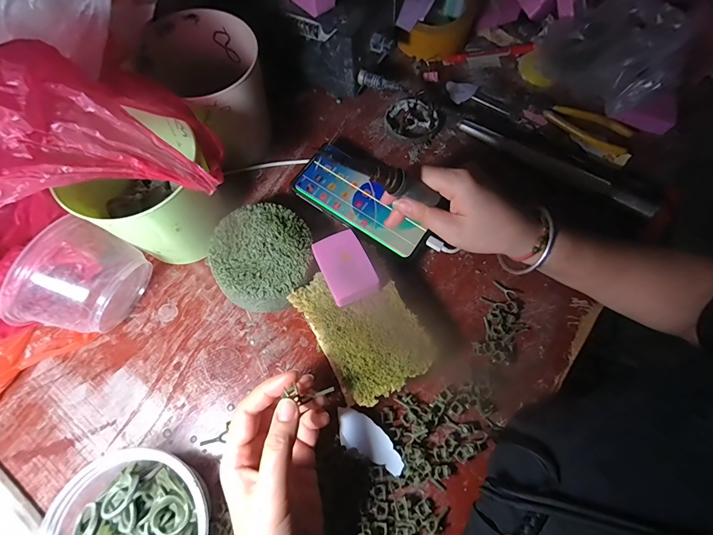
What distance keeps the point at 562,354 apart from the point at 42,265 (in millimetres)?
473

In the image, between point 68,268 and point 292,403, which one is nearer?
point 292,403

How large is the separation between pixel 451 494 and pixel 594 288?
23.5cm

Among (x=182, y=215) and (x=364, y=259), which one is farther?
(x=182, y=215)

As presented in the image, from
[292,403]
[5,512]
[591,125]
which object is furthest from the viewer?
[591,125]

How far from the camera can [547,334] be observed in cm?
36.1

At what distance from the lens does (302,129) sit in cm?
44.1

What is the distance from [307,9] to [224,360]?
389 millimetres

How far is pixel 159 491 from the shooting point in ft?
0.85

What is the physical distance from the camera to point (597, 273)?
0.32 meters

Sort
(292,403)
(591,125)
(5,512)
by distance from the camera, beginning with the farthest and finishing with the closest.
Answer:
(591,125) > (5,512) > (292,403)

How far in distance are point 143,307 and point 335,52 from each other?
351 millimetres

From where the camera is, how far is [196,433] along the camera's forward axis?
12.47 inches

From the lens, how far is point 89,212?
0.30 meters

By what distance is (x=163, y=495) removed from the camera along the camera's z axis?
0.26 meters

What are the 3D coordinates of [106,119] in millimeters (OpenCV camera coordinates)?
(-164, -97, 226)

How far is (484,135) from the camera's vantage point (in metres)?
0.43

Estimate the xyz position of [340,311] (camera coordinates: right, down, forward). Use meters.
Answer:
(-0.015, 0.041, 0.319)

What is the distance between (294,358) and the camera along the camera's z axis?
34.3 cm

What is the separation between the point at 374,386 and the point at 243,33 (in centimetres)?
36.2

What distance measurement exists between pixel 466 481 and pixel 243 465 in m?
0.20

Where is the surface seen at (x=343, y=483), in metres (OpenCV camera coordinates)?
(-0.011, 0.189, 0.302)
